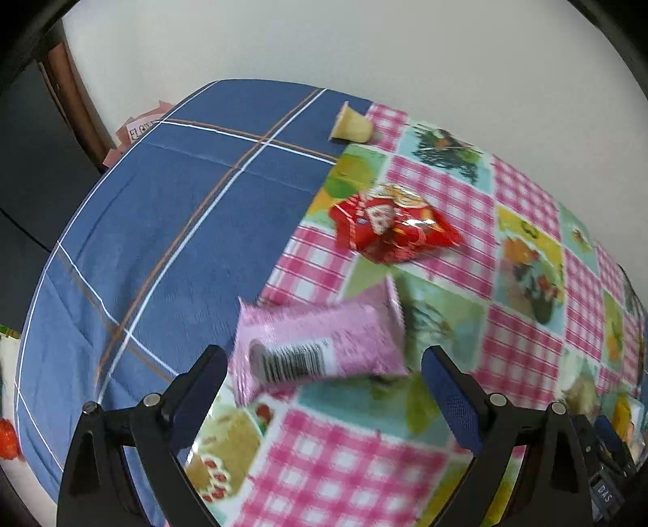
Input: Camera distance of the surface at (272,208)? Use centimeters. Round it.
Output: 20 centimeters
Input: If I'm looking through this camera, how far away is the surface at (388,221)? Use centimeters. Round it.
Output: 15 centimeters
Input: Is the surface at (229,76) further back in the scene than the surface at (366,165)?
Output: yes
Input: How far away from the viewer does the surface at (505,207) sit? Use centimeters. Round it.
Output: 21 centimeters
Input: Quick one: depth of the surface at (391,345)? Use centimeters. Round it.
Output: 13 centimeters
Input: Please report the distance between the lens and the surface at (269,401). Use centimeters. Round it.
Output: 14 centimeters
Input: Quick check: how far is the surface at (269,401) from the surface at (505,207)? Use centimeters. Round it.
Output: 29 centimeters
